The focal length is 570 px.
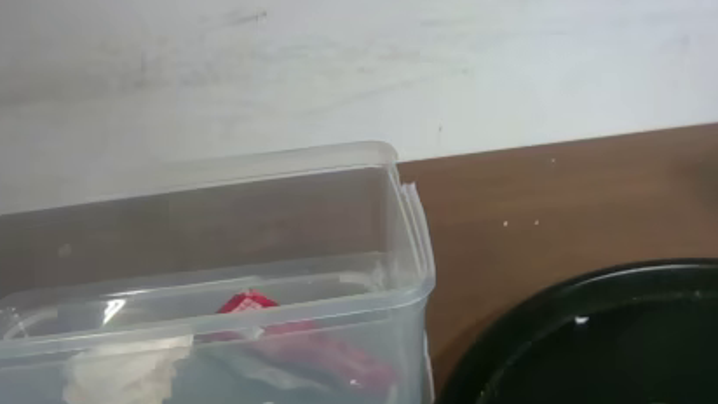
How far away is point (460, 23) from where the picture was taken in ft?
1.914

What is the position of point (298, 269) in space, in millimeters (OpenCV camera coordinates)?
(-48, 54, 450)

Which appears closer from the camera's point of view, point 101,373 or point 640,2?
point 101,373

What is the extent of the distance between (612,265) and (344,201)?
21.0 centimetres

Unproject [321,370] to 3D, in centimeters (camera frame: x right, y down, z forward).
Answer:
(-1.7, 7.8, 25.7)

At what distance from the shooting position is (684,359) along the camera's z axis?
0.323 m

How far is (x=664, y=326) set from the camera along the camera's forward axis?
1.146ft

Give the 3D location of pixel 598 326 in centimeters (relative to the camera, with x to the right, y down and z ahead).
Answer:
(15.4, 8.0, 35.6)

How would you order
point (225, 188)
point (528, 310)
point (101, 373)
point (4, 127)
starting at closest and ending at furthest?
point (101, 373) < point (528, 310) < point (225, 188) < point (4, 127)

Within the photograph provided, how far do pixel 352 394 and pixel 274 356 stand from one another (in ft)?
0.154

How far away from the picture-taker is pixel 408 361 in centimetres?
26.2

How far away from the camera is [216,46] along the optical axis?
569 mm

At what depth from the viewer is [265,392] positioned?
0.861 ft

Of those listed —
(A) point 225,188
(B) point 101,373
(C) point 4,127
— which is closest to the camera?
(B) point 101,373

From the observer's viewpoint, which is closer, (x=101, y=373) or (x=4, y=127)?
(x=101, y=373)

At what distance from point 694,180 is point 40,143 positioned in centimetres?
65.6

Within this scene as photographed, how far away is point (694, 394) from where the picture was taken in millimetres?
298

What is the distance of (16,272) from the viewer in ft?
1.453

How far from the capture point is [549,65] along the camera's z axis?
611mm

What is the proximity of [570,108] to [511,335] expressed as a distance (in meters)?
0.373

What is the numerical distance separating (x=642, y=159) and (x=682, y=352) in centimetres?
31.1

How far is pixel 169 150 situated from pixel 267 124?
4.28 inches

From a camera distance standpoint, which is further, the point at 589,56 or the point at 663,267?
the point at 589,56
